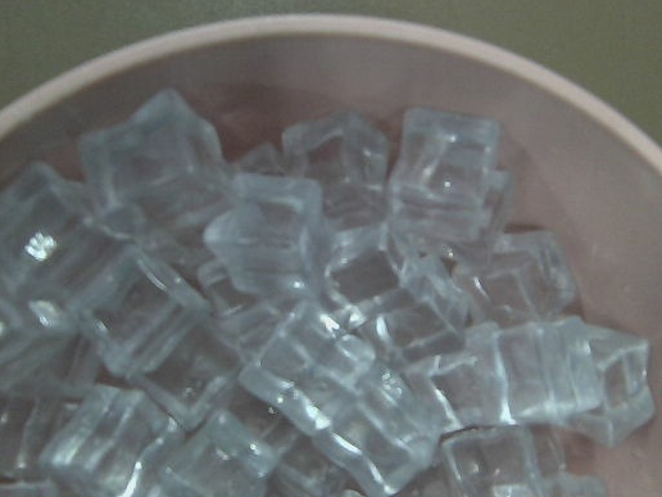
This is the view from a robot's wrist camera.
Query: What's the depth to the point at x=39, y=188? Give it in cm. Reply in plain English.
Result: Along the camera's viewing axis, the point at x=39, y=188 is 11.4 cm out.
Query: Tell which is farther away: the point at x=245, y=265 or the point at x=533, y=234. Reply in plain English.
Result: Between the point at x=245, y=265 and the point at x=533, y=234, the one lying at greater depth is the point at x=533, y=234.
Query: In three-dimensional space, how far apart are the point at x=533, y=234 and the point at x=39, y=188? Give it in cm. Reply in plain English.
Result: The Euclidean distance from the point at x=533, y=234 to the point at x=39, y=188 measures 11.9 cm.
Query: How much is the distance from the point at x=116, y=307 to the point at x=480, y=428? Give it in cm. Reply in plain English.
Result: The segment joining the point at x=116, y=307 and the point at x=480, y=428 has a length of 9.7 cm.
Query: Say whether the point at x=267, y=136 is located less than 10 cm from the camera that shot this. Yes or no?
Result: no
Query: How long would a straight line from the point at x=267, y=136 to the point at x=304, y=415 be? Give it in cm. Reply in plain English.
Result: From the point at x=267, y=136 to the point at x=304, y=415 it is 6.9 cm.
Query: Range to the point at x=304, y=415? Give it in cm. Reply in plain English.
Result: The distance from the camera to the point at x=304, y=415 is 14.8 cm.
